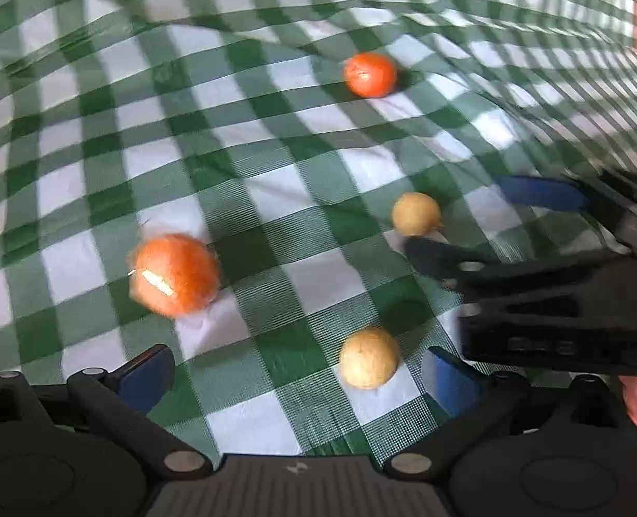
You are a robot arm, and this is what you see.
From the viewpoint of this photo, the spot at pixel (136, 60) is 239 mm away.
In this photo, of the spot at pixel (398, 1) and the spot at pixel (147, 346), the one closer to the camera is the spot at pixel (147, 346).
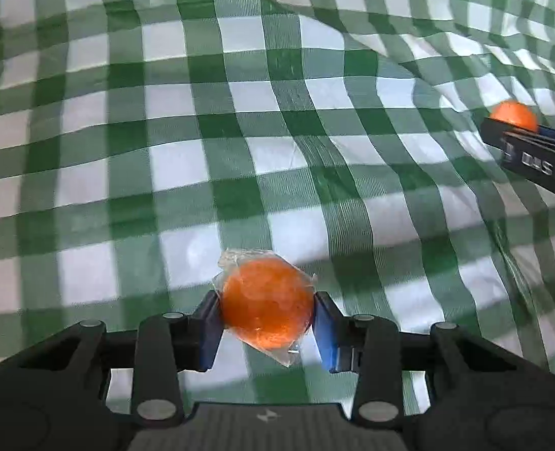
From the viewpoint of this photo, the spot at pixel (119, 292) is 184 mm away.
In this photo, of the spot at pixel (270, 364) and the spot at pixel (469, 84), the one closer to the camera is the spot at pixel (270, 364).
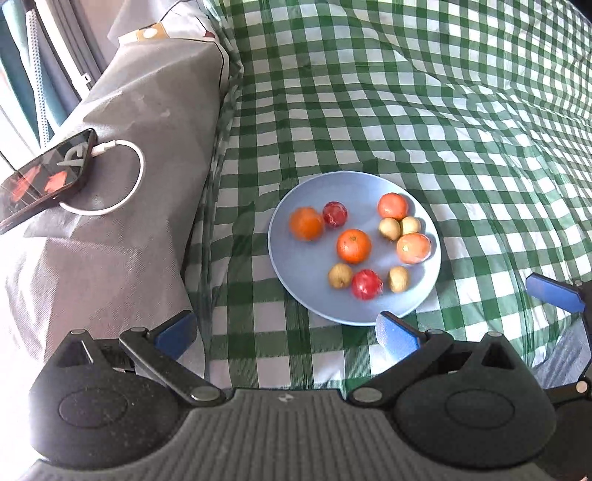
From the viewpoint of this photo, the spot at pixel (298, 400) is 58 mm away.
In this photo, of the spot at pixel (143, 246) and the spot at pixel (325, 35), the one closer to the camera is the spot at pixel (143, 246).
